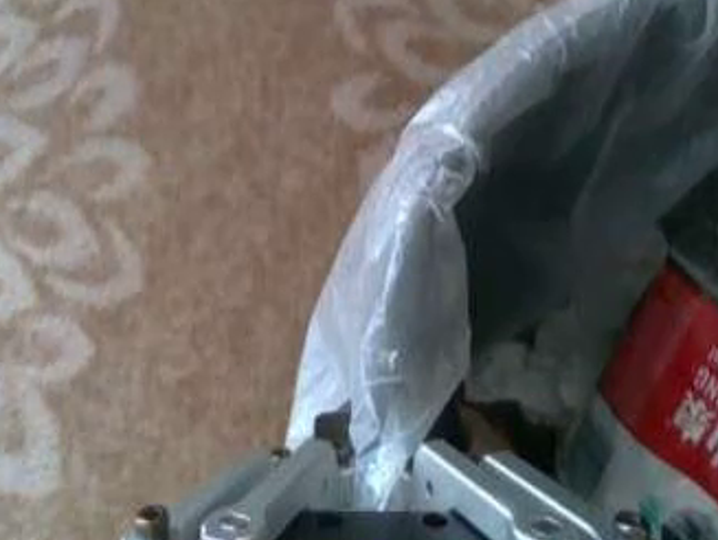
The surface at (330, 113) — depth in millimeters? Roughly 516 millimeters.
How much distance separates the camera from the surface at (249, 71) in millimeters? Close to 519 millimeters.
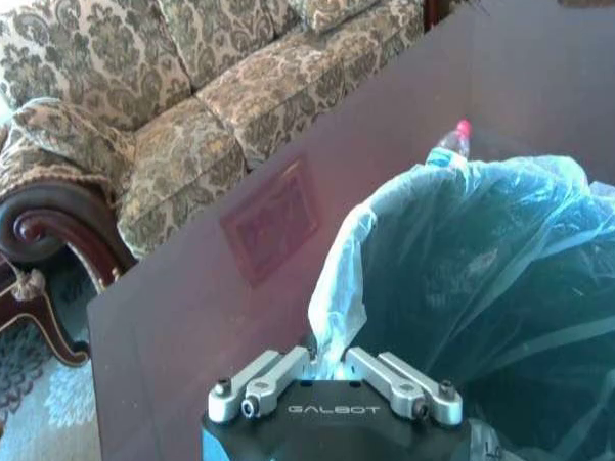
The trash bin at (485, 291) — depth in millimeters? Roughly 256 millimeters.
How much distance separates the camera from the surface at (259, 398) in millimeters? Close to 125 millimeters.
